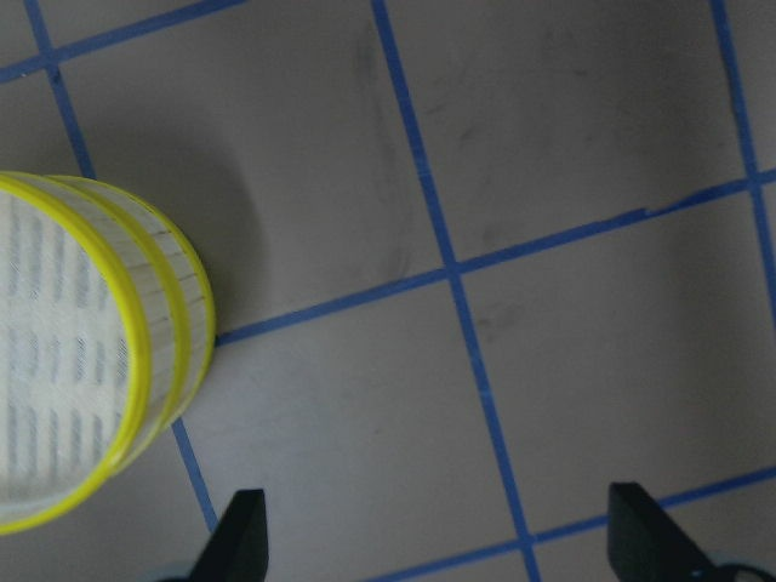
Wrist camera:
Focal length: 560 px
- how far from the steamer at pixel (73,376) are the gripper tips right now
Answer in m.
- Around 0.28 meters.
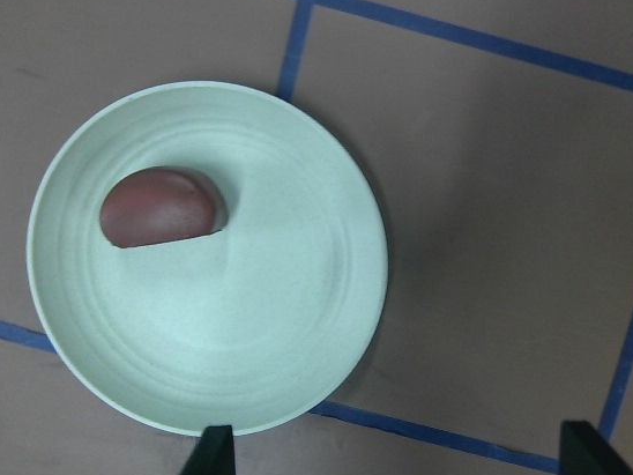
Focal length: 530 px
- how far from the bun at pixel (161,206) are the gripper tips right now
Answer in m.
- Around 0.18 meters.
